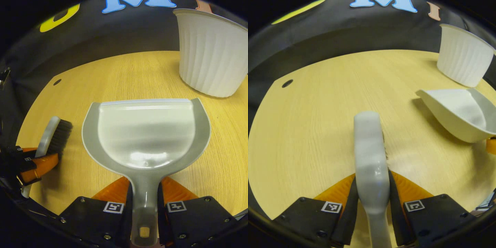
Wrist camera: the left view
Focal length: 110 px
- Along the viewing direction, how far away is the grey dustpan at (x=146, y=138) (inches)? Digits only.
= 6.6
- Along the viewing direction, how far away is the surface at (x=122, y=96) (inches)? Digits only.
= 10.8
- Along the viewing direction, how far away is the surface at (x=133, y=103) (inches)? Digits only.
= 7.5
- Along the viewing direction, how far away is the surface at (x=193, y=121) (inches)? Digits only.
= 6.3
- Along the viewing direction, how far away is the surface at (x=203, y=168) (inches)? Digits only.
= 5.5
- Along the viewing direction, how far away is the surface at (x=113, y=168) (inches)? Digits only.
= 5.4
